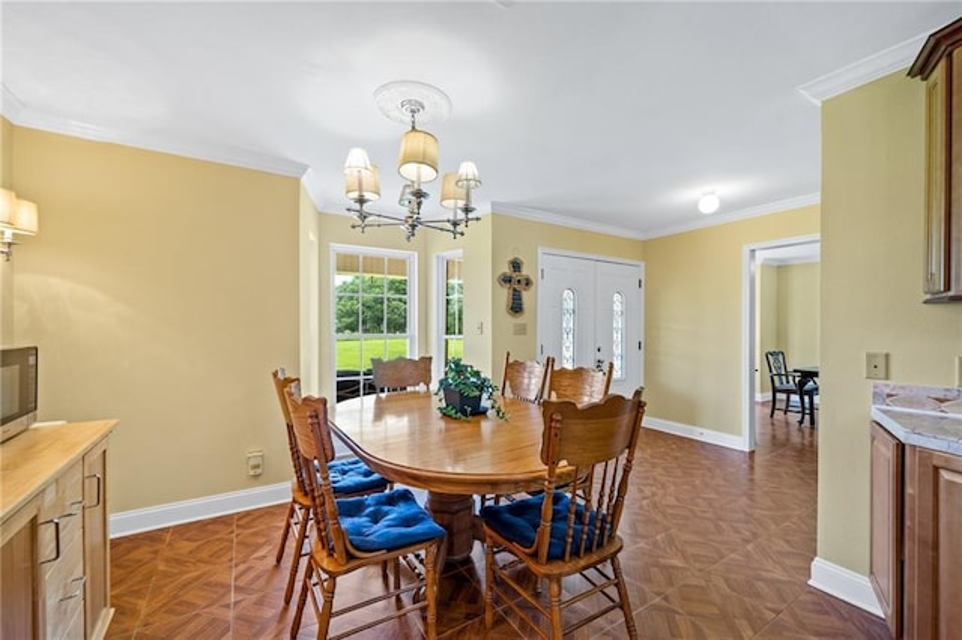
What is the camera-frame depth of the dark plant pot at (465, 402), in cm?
230.9
